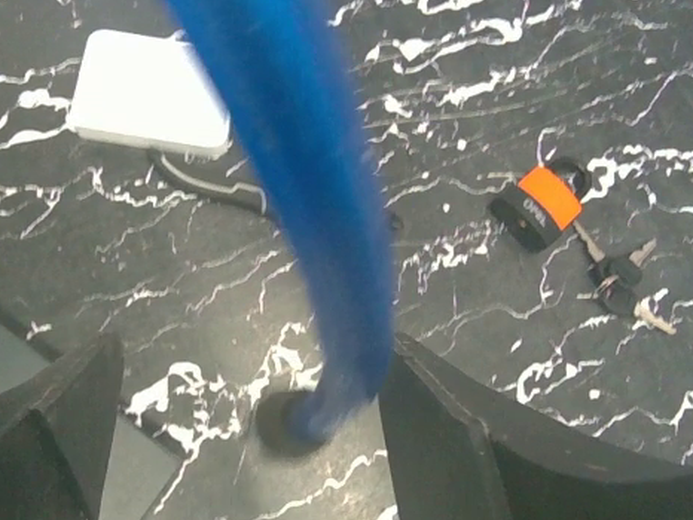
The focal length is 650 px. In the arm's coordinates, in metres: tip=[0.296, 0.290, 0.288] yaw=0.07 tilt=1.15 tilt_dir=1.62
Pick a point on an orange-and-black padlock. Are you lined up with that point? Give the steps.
Orange-and-black padlock: at (534, 207)
Where the gripper would land if lowered vertically: (217, 404)
Offset right in the image ≈ 0.205 m
Offset up in the image ≈ 0.123 m
Image right, in the arm's axes = (cos(yaw), sin(yaw)) = (cos(0.07), sin(0.07)) = (0.998, 0.070)
Image up, in the arm's axes = (-sin(yaw), cos(yaw)) = (-0.070, 0.998)
Move = offset right · image right + offset up · image up = 0.205 · (0.998, 0.070) + 0.123 · (-0.070, 0.998) = (0.196, 0.137) m
Goal = tip + move = (0.296, 0.290) + (0.196, 0.137) = (0.492, 0.427) m
Length of the move = √(0.196² + 0.137²) = 0.239 m
Lined up (within 0.02 m)? 0.239 ≥ 0.02, so no
